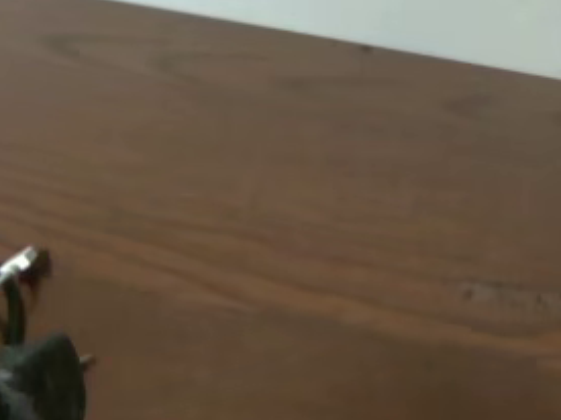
- Looking at this photo, is the spot at x=88, y=9 farther from the camera than the spot at x=219, y=278?
- yes
- Camera-to-spot at x=9, y=188 range?
- around 0.407 m
- The spot at x=100, y=264 or the spot at x=207, y=166, farther from camera?
- the spot at x=207, y=166
- Estimate the true distance between the spot at x=100, y=264 and the spot at x=219, y=278.
- around 0.060 m
- is the spot at x=17, y=172 closer than 0.2 m to the camera
- no
- Give the depth of the spot at x=266, y=139 relative to the camera.
- around 0.460 m
- What distance is there between the spot at x=17, y=172 and the spot at x=266, y=139?
- around 0.151 m
